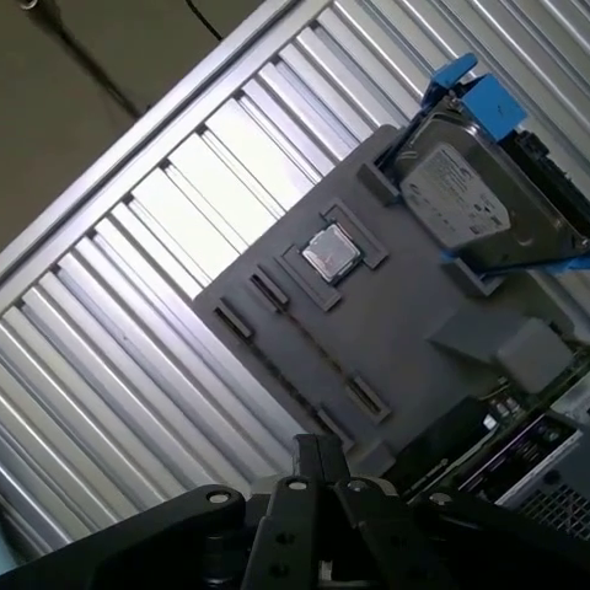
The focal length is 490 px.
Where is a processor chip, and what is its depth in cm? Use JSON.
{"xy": [328, 252], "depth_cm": 35.7}
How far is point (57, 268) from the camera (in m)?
0.381
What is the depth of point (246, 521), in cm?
11.2
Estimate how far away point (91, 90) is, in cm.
110.2
